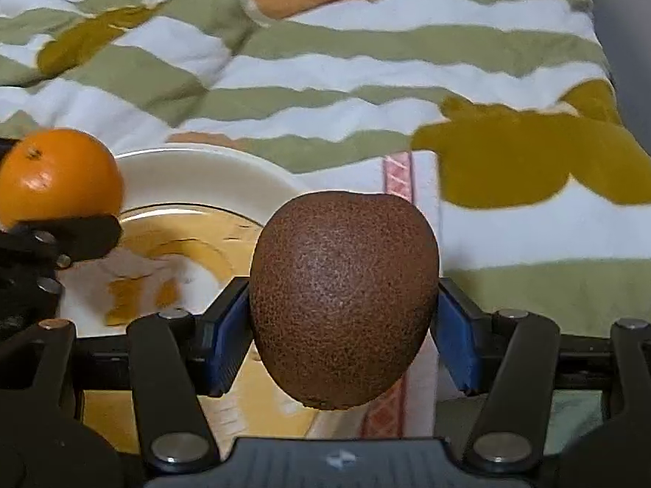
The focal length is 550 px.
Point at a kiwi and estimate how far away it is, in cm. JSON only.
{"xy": [345, 269], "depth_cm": 11.9}
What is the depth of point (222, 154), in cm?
26.5
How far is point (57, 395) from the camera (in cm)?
6.6
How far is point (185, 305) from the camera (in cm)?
24.0
